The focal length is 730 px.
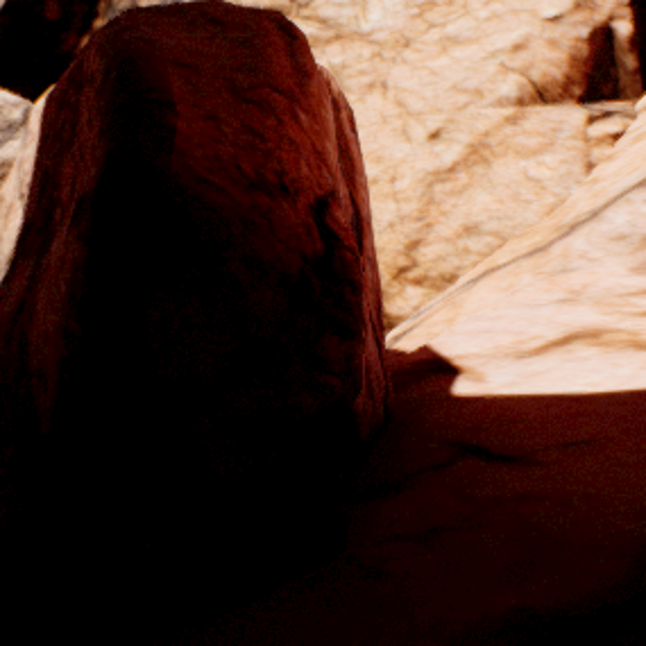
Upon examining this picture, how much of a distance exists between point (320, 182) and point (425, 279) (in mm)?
7251

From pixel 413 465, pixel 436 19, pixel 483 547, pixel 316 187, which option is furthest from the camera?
pixel 436 19

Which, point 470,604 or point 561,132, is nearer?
point 470,604

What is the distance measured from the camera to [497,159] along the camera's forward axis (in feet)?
40.8

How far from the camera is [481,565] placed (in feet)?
12.0

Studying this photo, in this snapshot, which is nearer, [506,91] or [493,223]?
[493,223]

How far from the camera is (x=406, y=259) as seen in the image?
11.4 m

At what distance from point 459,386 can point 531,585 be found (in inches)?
106

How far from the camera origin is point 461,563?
3704 millimetres

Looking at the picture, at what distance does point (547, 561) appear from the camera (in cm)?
358

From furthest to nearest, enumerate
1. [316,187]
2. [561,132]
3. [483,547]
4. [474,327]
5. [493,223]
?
1. [561,132]
2. [493,223]
3. [474,327]
4. [316,187]
5. [483,547]

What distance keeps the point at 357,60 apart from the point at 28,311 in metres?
12.8

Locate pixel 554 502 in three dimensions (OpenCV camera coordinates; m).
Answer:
(1.22, 0.95, 4.06)

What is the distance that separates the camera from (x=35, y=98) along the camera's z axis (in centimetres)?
1644

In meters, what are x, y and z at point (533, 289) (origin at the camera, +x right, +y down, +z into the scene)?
(2.32, -0.39, 8.40)

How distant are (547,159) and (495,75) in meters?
2.39

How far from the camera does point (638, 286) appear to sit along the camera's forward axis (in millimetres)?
7814

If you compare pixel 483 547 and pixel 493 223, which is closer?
pixel 483 547

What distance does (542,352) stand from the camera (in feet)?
20.8

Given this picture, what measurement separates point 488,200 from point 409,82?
397 centimetres

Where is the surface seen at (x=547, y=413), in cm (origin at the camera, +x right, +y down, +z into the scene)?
(150, 61, 515)

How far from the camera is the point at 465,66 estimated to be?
47.4 ft

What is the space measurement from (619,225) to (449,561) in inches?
269
